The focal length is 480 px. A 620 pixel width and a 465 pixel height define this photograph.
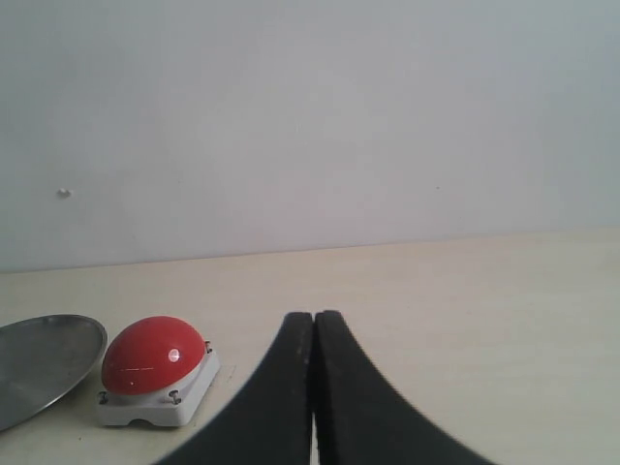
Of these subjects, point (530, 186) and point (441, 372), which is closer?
point (441, 372)

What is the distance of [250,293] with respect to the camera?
24.07 inches

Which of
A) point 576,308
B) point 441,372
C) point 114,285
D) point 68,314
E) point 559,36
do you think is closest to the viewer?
point 441,372

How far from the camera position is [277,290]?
611mm

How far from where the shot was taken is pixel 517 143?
2.070ft

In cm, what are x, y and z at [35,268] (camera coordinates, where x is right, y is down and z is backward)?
(-43.8, 8.9, -77.4)

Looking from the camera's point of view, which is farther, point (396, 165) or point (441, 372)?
point (396, 165)

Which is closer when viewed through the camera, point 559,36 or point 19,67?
point 559,36

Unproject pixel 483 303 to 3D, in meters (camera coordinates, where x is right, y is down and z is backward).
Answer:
(0.193, 0.099, -0.528)

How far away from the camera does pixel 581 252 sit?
2.016 ft

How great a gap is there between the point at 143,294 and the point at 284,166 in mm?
259

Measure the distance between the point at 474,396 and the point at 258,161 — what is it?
0.410 metres

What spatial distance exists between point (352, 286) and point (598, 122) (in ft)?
1.232

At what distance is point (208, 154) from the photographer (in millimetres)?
673

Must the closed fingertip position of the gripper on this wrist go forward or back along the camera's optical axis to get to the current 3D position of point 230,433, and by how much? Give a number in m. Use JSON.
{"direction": "back", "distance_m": 0.052}

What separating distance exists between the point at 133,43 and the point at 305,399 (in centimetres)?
63.8

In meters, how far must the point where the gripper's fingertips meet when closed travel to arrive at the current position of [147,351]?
0.334

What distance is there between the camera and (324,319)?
0.111m

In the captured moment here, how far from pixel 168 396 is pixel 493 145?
0.494 m

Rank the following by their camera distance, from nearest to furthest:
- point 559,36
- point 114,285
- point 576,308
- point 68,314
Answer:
point 576,308
point 559,36
point 68,314
point 114,285

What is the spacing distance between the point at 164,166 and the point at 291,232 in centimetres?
20.6

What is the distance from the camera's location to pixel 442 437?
67 millimetres

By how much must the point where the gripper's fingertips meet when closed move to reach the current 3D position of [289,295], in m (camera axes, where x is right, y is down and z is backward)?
(-0.026, 0.069, -0.473)

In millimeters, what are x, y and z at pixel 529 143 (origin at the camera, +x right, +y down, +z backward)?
(289, -91, -630)

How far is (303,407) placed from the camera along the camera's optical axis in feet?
0.251

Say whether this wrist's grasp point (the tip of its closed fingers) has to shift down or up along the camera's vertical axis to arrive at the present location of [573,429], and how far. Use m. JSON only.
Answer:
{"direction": "down", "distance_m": 0.127}

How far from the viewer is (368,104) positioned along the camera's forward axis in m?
0.627
